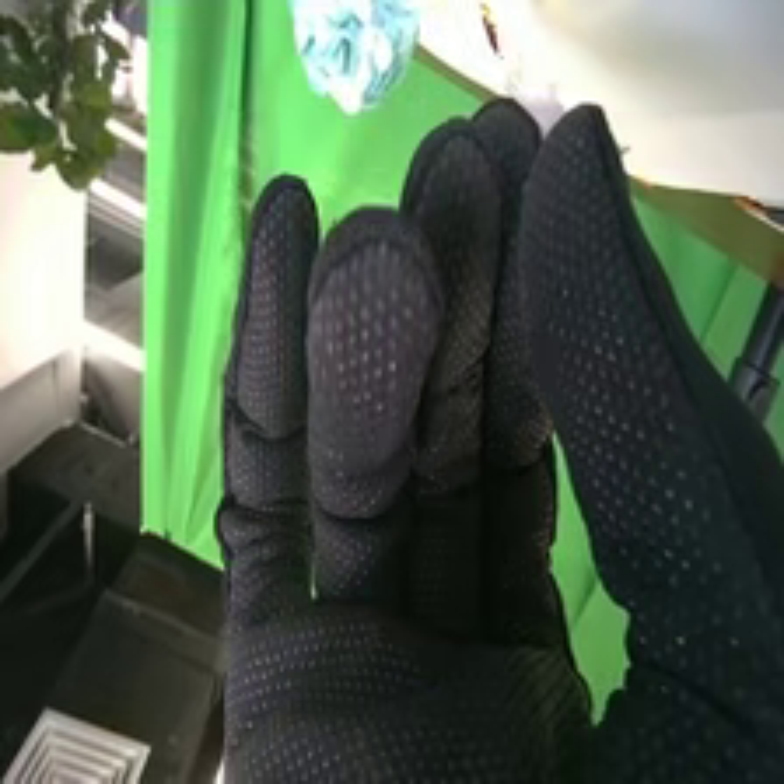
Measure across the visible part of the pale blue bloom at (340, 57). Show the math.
Actual size ≈ 3.7 cm
Edge pixels: (302, 57), (407, 57)
Size in pixels = 407 − 302 = 105 px
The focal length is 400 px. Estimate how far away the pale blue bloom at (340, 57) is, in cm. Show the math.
Depth = focal length × actual size ÷ size in pixels = 400 × 3.7 ÷ 105 = 14.1 cm
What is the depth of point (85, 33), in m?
2.317
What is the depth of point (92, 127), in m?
2.382
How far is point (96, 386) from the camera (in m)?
2.923
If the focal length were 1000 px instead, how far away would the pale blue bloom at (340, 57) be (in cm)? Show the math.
Depth = focal length × actual size ÷ size in pixels = 1000 × 3.7 ÷ 105 = 35.2 cm
